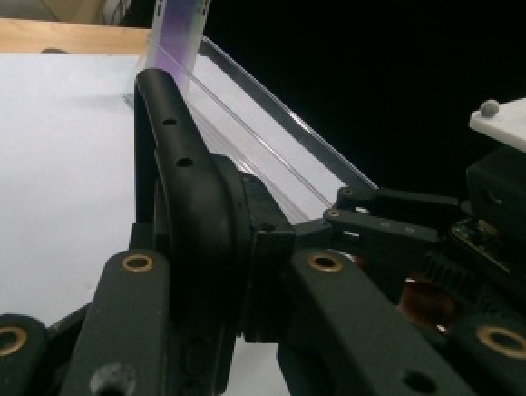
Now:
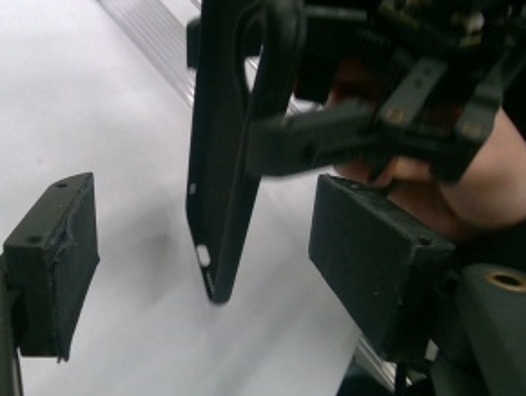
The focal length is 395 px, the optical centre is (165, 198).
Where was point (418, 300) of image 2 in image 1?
on the gripper
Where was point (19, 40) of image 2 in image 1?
[69, 161]
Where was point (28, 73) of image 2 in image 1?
[76, 194]
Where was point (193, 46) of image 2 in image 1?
moved
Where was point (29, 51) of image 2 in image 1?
[78, 171]
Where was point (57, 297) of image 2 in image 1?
on the gripper
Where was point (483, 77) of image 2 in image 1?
moved
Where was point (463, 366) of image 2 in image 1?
on the gripper
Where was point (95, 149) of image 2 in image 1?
hidden
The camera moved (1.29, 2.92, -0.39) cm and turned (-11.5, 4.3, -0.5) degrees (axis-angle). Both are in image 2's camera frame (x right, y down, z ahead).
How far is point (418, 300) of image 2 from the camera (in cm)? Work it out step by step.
In image 1: it moves with the camera, so can't triangulate
Depth: about 7.3 cm
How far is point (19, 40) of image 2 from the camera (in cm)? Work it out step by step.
In image 1: (69, 161)
Lens distortion: small
Corrected for the turn = (69, 161) rotated by (11.5, -4.3, 0.5) degrees = (33, 76)
Parallax in y = 76 - 40 = 36 px
Pixels from centre = 76 - 198 = -122 px
Depth = (focal length * move down - pixels from centre * move ahead) / parallax = (395 * 2.92 - (-122) * (-0.39)) / 36 = (1153.4 - 47.58) / 36 = 1105.82 / 36 = 30.7 cm
